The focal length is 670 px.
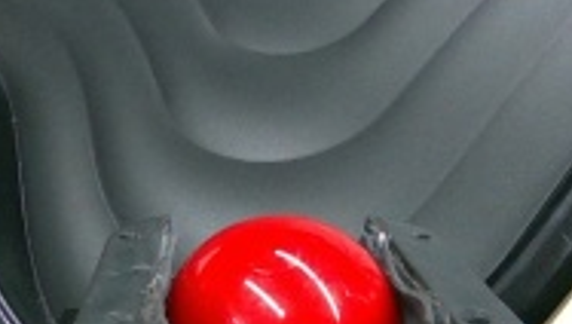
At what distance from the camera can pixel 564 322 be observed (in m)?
0.30

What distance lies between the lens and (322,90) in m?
0.16

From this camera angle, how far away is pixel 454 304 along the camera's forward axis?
79mm

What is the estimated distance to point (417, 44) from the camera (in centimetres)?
15.6

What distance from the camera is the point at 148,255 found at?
0.299 feet

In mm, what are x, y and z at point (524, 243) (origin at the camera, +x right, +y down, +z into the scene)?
(44, 16, 130)

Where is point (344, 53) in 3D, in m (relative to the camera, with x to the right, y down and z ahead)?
(0.013, -0.025, 0.159)

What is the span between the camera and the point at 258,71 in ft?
0.54

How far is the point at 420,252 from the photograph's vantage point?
0.305ft

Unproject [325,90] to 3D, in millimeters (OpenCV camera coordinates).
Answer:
(8, -16, 157)

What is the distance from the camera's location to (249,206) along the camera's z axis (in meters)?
0.15

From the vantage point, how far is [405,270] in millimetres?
90
